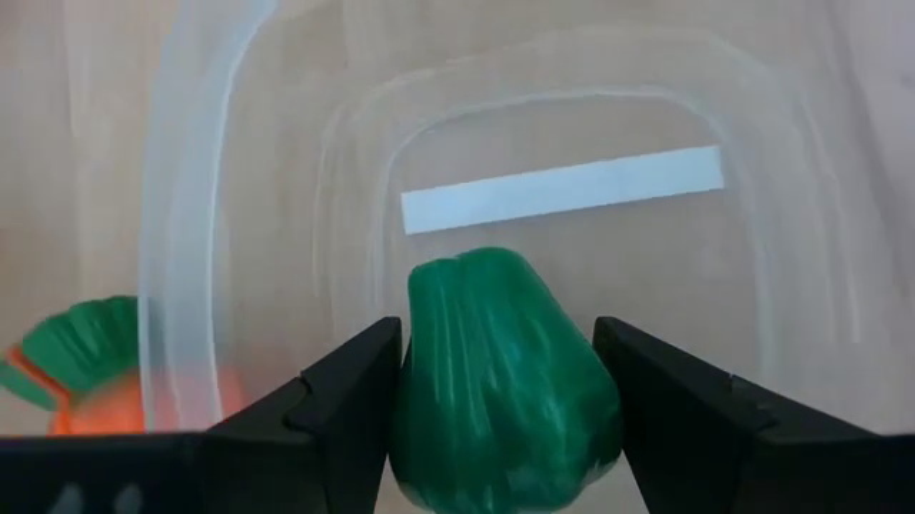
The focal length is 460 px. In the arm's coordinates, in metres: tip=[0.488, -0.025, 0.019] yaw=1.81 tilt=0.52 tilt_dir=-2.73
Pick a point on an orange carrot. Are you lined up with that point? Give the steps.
Orange carrot: at (86, 381)
Spot straight below the gripper: (504, 342)
Error right in the image ≈ -0.096 m
Error up in the image ≈ -0.010 m
Image right, in the arm's axes = (cos(yaw), sin(yaw)) = (cos(1.81), sin(1.81)) = (-0.237, 0.972)
Image up, in the arm's axes = (-sin(yaw), cos(yaw)) = (-0.972, -0.237)
Move = error right × image right + error up × image up = -0.096 × (-0.237, 0.972) + (-0.010) × (-0.972, -0.237) = (0.032, -0.091) m
Target = tip + move = (0.488, -0.025) + (0.032, -0.091) = (0.520, -0.116) m
Distance to move = √(0.032² + (-0.091)²) = 0.096 m
Lined up (within 0.02 m)? 0.096 ≥ 0.02, so no
